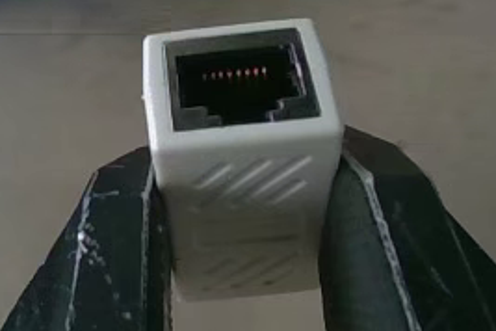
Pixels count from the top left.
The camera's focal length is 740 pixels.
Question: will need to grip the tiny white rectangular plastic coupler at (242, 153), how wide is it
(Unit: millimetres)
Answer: 20 millimetres

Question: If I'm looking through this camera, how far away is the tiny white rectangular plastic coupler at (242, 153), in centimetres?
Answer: 7.9 centimetres

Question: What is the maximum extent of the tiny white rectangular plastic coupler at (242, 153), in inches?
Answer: 1.3 inches

